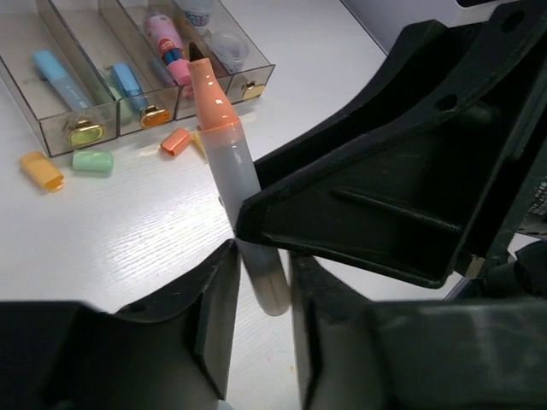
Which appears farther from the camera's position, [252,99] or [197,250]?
[252,99]

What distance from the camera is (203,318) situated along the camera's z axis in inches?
2.98

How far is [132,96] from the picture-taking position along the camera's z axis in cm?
36.7

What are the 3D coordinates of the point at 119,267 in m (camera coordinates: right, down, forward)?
(-0.164, 0.060, 0.347)

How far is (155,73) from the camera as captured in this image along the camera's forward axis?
0.458 metres

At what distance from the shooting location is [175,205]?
402mm

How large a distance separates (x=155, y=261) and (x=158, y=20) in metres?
0.345

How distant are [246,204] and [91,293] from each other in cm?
28.7

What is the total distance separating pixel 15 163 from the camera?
1.156 feet

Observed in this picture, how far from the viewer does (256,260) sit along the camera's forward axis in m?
0.125

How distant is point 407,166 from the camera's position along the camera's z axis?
0.117m

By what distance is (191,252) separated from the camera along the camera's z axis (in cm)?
38.4

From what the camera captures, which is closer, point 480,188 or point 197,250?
point 480,188

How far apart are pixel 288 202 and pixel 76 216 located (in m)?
0.324

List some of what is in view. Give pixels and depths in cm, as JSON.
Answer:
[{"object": "uncapped orange-tipped marker", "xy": [224, 154], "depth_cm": 11.0}, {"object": "bins", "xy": [51, 137], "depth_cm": 34.3}]

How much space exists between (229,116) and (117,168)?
1.091 feet

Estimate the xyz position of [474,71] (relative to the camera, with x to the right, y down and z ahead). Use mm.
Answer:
(65, -45, 108)

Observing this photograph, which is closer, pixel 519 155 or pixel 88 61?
pixel 519 155
